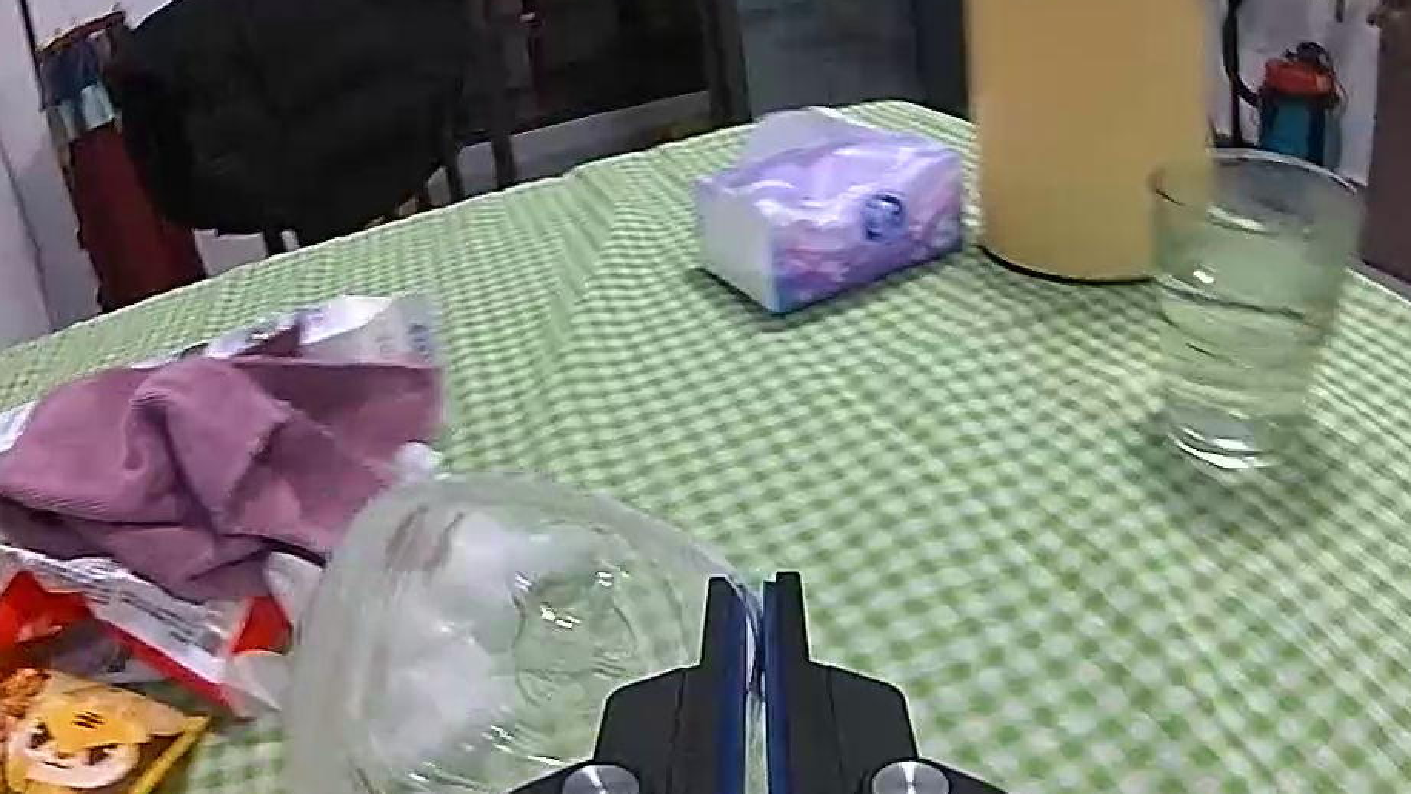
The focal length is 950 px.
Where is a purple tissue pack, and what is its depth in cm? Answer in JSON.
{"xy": [825, 203], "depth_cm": 48.5}
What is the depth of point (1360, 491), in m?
0.309
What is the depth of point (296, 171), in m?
1.040
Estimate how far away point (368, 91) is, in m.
1.064
